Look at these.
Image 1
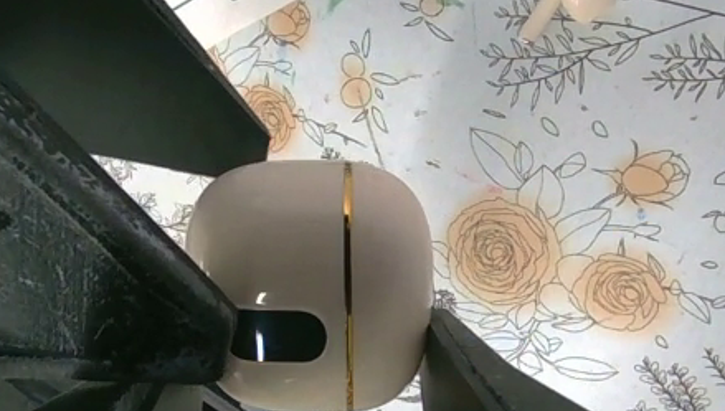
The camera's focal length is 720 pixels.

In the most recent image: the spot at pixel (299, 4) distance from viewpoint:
10.6 inches
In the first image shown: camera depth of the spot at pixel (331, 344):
4.8 inches
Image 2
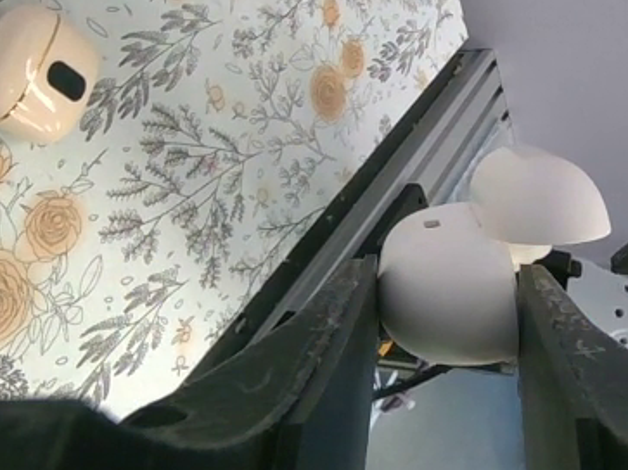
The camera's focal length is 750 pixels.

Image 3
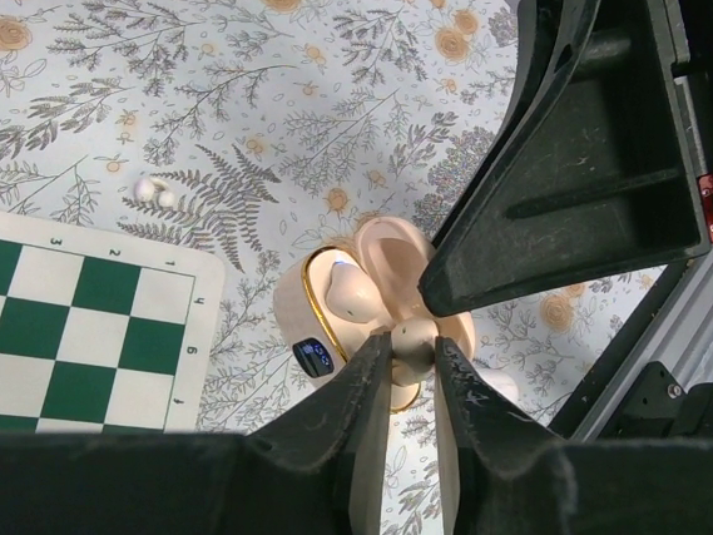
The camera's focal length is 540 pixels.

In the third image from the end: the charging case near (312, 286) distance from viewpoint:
4.7 inches
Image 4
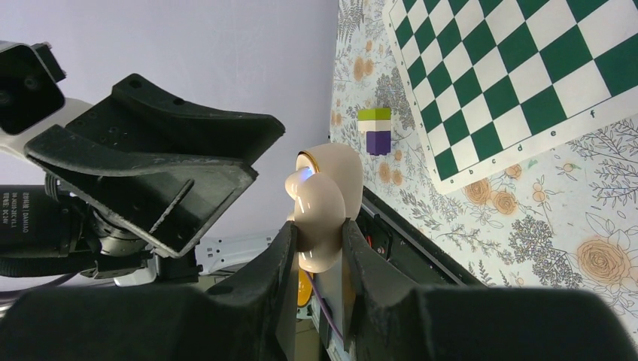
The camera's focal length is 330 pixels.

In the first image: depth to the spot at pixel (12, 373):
3.6 inches
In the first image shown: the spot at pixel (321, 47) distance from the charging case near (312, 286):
6.6 inches
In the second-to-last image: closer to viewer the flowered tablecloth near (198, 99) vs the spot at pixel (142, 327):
The spot at pixel (142, 327)
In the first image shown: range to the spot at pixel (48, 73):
5.6 inches
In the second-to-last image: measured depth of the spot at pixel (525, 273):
5.9 inches
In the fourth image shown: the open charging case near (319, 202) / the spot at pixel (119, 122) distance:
6.3 inches
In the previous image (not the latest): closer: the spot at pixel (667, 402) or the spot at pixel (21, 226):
The spot at pixel (21, 226)
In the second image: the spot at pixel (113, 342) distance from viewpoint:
15.2 inches
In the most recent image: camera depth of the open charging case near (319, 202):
5.2 inches
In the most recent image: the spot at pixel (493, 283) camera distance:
15.8 inches
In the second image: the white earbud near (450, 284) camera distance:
5.2 inches
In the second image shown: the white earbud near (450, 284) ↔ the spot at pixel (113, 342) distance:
11.1 inches
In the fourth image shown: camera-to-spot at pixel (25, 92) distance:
7.6 inches
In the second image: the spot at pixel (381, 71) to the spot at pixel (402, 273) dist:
17.8 inches
